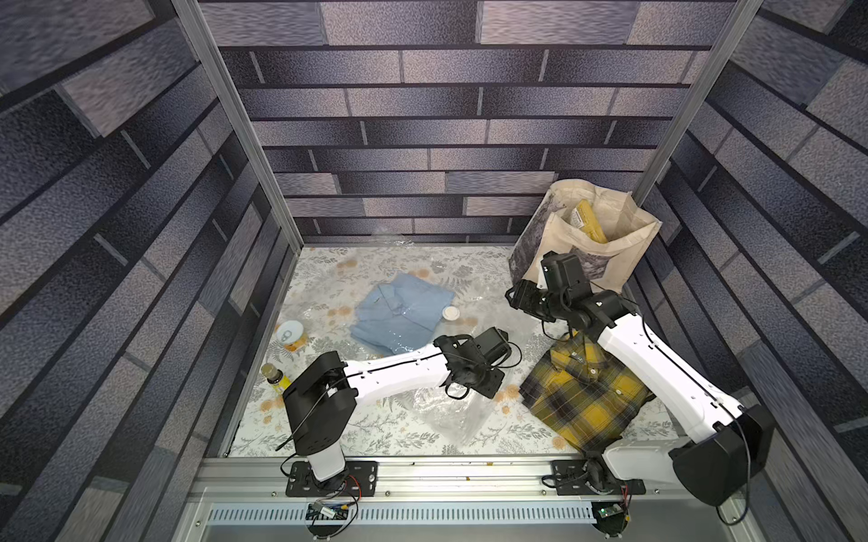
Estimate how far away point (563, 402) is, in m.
0.833
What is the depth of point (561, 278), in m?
0.595
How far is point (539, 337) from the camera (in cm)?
99.3
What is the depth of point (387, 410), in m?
0.856
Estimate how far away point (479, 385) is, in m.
0.707
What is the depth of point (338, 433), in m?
0.472
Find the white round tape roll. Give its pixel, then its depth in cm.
(289, 332), 93.4 cm
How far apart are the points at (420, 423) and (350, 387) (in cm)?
44.9
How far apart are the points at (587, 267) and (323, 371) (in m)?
0.763
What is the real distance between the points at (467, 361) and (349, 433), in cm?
43.5
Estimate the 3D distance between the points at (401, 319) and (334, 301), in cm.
24.4
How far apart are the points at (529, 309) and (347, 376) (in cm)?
40.3
